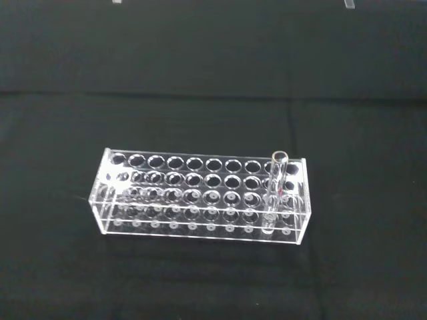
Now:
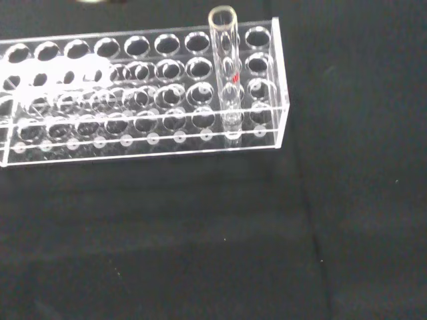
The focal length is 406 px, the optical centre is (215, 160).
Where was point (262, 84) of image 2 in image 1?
[290, 198]
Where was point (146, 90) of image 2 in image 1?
[208, 193]
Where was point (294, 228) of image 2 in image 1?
[307, 302]
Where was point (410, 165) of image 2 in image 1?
[391, 268]
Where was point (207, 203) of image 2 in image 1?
[246, 277]
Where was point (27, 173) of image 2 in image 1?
[119, 240]
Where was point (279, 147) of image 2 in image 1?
[299, 243]
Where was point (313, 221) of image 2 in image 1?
[321, 299]
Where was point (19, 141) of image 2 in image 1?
[118, 216]
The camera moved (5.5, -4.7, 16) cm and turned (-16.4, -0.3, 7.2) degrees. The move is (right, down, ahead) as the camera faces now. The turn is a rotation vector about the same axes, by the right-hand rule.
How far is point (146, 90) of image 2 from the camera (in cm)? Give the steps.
Match in image 1: (208, 193)
Lens distortion: small
Corrected for the turn = (208, 193) rotated by (16.4, 0.3, -7.2) degrees = (207, 76)
Parallax in x = 207 − 146 = 61 px
Pixels from centre = 207 − 215 = -8 px
Depth = (focal length × move right − pixels from centre × move ahead) ÷ parallax = (406 × 5.5 − (-8) × 16) ÷ 61 = (2233 − (-128)) ÷ 61 = 2361 ÷ 61 = 38.7 cm
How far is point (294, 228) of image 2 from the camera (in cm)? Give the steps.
Match in image 1: (307, 302)
Lens distortion: small
Corrected for the turn = (307, 302) rotated by (16.4, 0.3, -7.2) degrees = (314, 169)
Parallax in y = 169 − 228 = -59 px
Pixels from centre = 169 − 160 = 9 px
Depth = (focal length × move down − pixels from centre × move ahead) ÷ parallax = (406 × (-4.7) − 9 × 16) ÷ (-59) = (-1908.2 − 144) ÷ (-59) = -2052.2 ÷ (-59) = 34.8 cm
